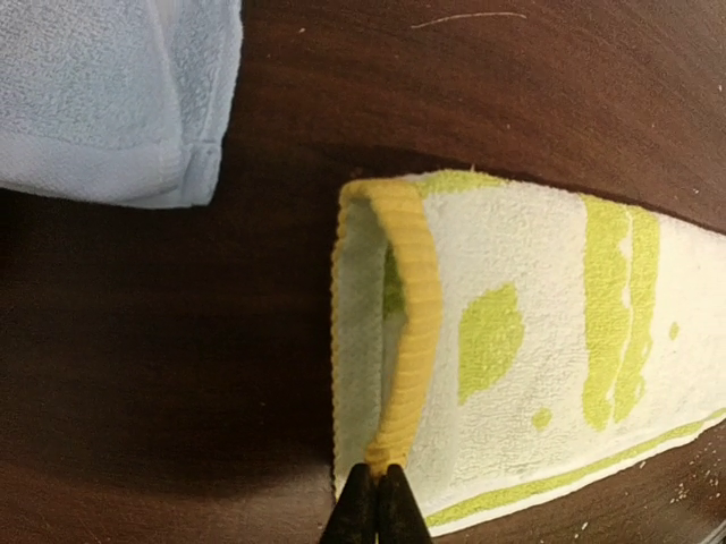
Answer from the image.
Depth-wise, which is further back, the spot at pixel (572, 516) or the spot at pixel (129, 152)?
spot at pixel (572, 516)
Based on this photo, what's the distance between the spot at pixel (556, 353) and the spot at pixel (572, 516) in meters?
0.104
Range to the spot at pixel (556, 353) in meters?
0.126
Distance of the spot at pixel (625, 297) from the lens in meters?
0.135
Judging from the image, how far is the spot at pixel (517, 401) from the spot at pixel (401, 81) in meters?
0.115
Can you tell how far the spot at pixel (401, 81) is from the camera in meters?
0.110
